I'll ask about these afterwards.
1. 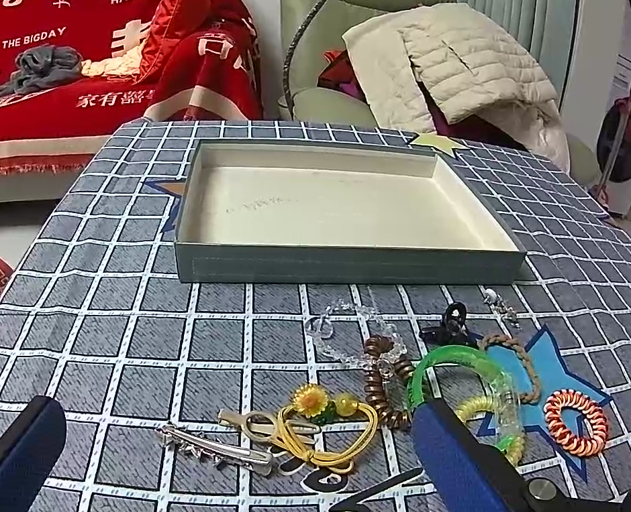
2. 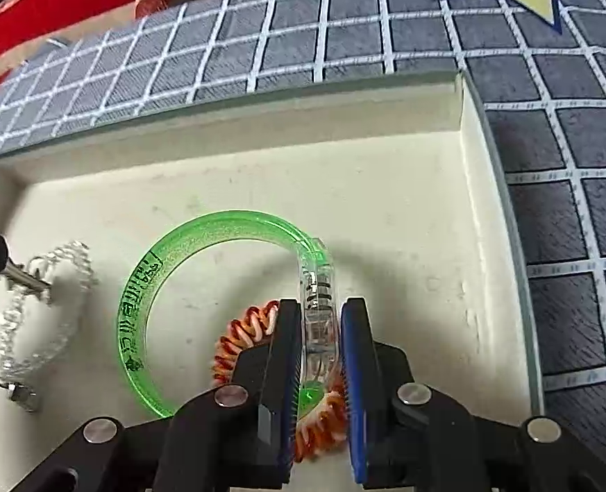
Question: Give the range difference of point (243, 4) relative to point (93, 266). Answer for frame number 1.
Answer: ~1243 millimeters.

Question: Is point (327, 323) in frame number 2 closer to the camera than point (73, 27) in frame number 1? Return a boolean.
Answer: True

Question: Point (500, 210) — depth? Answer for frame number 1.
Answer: ~476 millimeters.

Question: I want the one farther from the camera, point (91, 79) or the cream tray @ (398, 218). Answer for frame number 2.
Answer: Point (91, 79).

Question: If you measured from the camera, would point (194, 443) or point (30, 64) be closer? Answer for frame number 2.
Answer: Point (194, 443).

